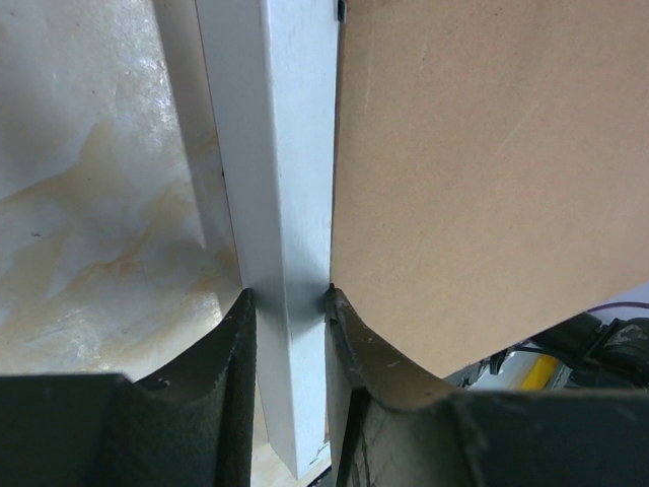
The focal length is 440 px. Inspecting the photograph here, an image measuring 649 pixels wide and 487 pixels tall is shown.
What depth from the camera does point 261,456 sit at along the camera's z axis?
23.9cm

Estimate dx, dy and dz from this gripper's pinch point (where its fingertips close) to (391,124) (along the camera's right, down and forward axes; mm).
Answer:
(34, -61, 5)

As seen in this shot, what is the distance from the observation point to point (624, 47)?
22.1cm

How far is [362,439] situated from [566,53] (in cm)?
19.7

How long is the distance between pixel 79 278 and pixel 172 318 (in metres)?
0.036

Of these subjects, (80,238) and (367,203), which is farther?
(367,203)

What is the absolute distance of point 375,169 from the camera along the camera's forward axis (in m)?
0.160

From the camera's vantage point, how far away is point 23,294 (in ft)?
0.315

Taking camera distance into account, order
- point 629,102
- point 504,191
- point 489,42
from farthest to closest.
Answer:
point 629,102 → point 504,191 → point 489,42

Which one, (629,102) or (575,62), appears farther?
(629,102)

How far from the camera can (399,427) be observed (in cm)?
4.9

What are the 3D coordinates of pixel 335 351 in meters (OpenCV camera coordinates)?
(0.002, 0.026, 0.106)

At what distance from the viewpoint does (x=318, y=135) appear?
0.106 m

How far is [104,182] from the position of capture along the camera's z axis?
9.6 centimetres

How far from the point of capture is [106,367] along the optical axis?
0.126 m

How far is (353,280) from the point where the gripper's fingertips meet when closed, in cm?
4.2

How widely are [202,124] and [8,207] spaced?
0.046 m

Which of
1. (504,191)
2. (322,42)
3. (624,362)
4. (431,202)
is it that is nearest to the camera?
(322,42)

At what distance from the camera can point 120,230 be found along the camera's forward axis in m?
0.105

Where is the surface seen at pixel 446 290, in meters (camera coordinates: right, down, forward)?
(0.066, 0.025, 0.242)

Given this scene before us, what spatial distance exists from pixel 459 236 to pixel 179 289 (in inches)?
5.70

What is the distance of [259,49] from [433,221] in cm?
13.4

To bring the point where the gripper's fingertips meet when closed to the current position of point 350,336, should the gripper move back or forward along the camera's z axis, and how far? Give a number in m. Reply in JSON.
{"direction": "back", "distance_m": 0.047}

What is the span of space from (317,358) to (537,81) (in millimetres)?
151

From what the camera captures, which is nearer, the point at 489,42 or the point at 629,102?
the point at 489,42

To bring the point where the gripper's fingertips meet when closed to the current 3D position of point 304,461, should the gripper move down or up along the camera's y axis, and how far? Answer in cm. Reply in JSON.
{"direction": "down", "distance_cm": 7.9}

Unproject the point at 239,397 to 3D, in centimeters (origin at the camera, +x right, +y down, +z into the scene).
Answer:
(-1.7, 3.0, 8.4)
